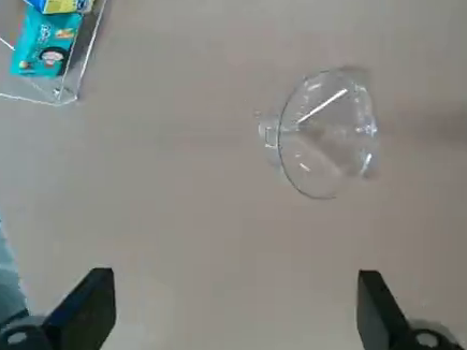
(1) Teleop check — nudging the hand 700 millimeters forward, would it still be short of the funnel at pixel (x=324, y=132)? Format: JSON
Solution: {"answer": false}
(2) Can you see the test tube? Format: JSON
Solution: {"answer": false}
